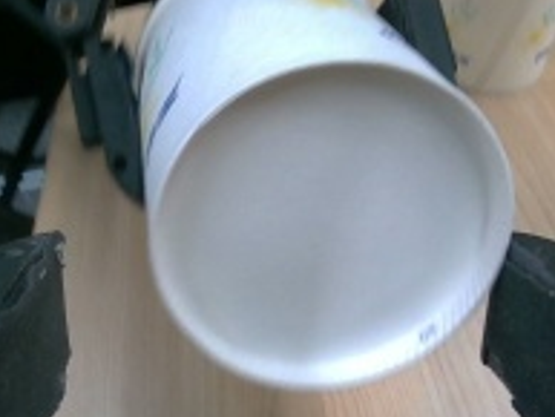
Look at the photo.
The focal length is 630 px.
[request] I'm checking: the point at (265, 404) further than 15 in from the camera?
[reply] no
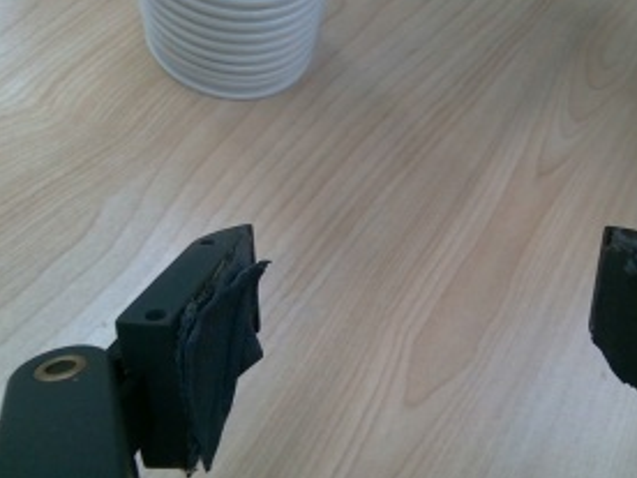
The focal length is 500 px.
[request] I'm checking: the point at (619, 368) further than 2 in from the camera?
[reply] yes
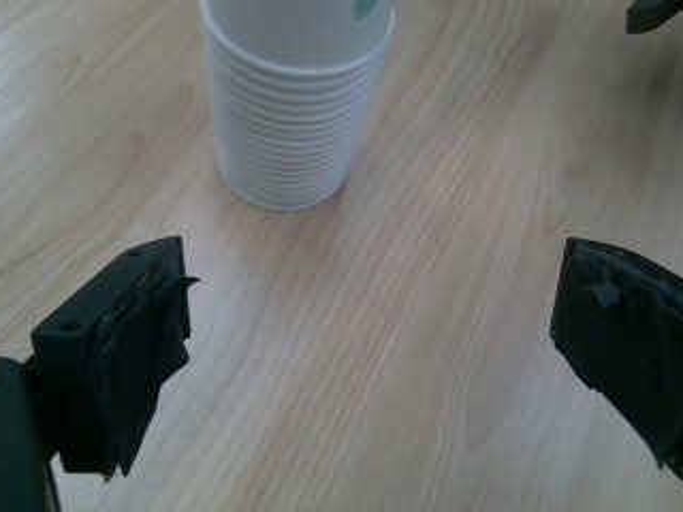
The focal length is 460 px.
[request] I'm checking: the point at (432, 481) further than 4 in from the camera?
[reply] yes
